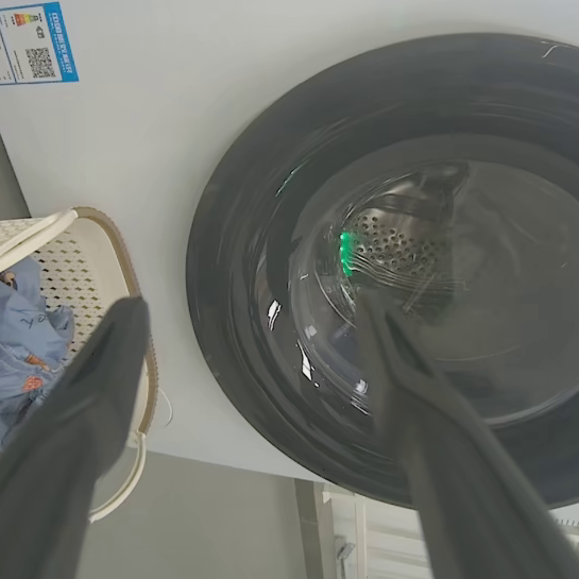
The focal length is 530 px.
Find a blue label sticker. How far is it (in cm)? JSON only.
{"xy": [18, 34], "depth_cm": 44.6}
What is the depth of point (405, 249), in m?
0.503
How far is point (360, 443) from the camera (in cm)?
53.5
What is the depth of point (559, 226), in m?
0.438
